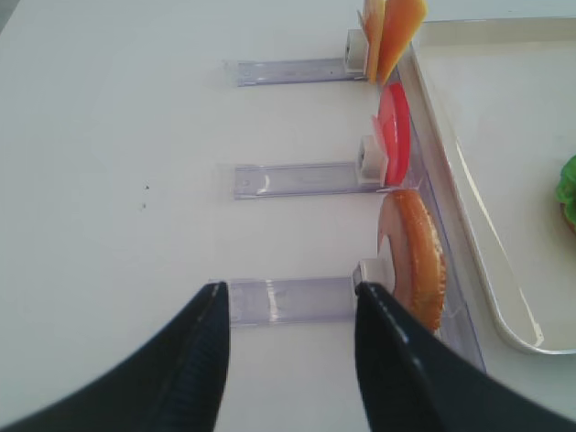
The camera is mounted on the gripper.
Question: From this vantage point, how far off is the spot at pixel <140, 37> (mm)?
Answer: around 554 millimetres

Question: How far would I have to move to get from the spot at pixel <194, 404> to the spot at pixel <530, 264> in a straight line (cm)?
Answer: around 32.7 centimetres

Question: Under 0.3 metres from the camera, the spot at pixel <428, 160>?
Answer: no

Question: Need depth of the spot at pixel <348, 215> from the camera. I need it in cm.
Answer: around 38.8 centimetres

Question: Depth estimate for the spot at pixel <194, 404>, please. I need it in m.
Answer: around 0.084 metres

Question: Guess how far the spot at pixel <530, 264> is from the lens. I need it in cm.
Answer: around 34.3 centimetres

